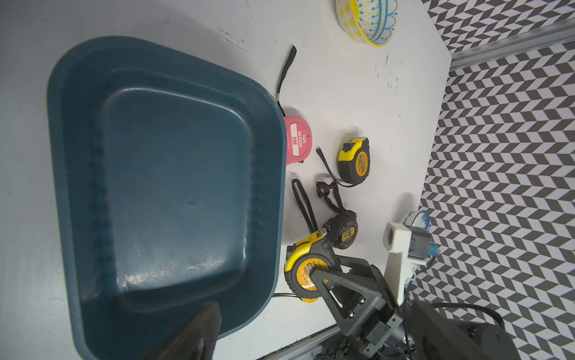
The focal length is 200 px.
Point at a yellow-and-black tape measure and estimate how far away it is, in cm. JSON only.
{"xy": [354, 159], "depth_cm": 36.0}
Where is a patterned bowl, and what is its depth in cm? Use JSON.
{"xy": [366, 18], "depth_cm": 34.5}
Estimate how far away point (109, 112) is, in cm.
18.1
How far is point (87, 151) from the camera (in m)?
0.163
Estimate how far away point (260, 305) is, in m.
0.245
